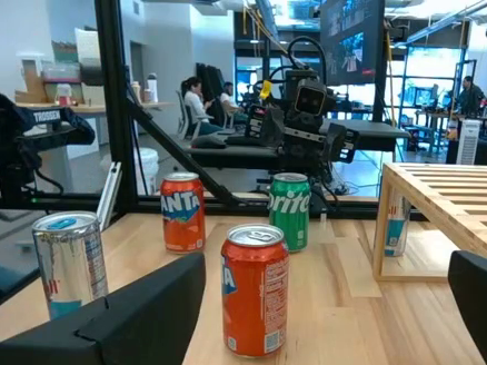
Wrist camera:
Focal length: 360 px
Query: What is the forward (approach-axis) distance from the jaw tips to the red can located at (254, 249)? Use millimeters. A rough figure will do.
Result: 191 millimeters
Query: Is the red can located at (254, 249) sitting left or right of the fingertips?
Result: left
